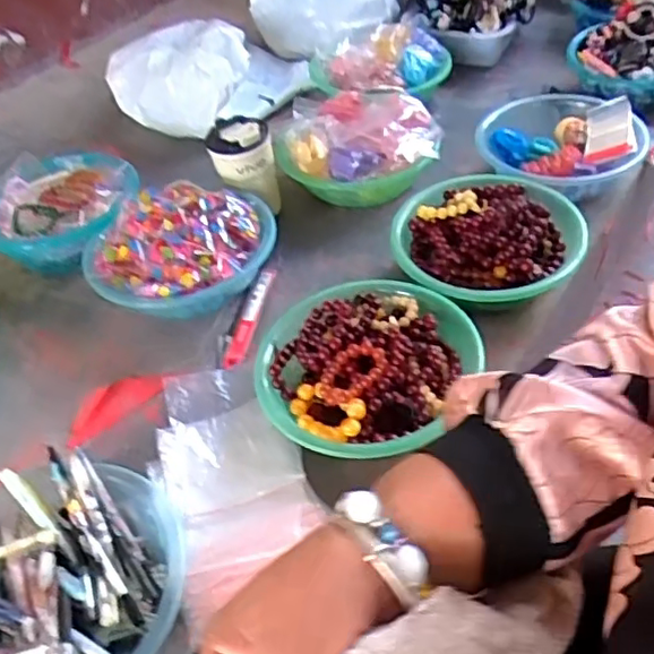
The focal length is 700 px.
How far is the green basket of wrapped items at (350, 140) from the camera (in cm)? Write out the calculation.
Edges: (276, 147), (440, 147)
True span ≈ 24.6 cm
Apparent span = 440 − 276 = 164 px
Depth = focal length × true span / apparent span = 700 × 24.6 / 164 = 105.0 cm
